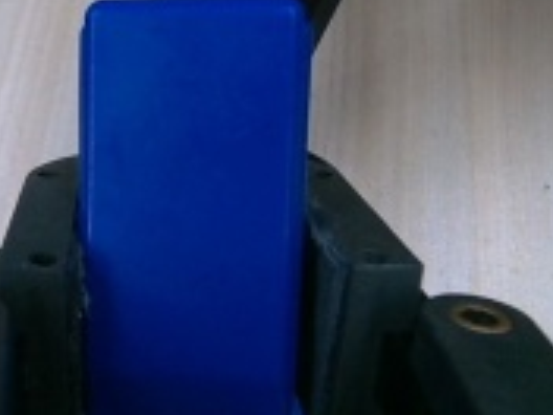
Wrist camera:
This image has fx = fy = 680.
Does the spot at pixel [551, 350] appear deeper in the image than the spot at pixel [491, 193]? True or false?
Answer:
False.
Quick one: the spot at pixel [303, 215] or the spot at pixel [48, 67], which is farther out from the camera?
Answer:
The spot at pixel [48, 67].
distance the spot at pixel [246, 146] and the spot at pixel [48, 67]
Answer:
11.6cm.
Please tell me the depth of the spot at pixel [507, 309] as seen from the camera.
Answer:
8.2cm.
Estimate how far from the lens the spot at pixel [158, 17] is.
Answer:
7.6cm.
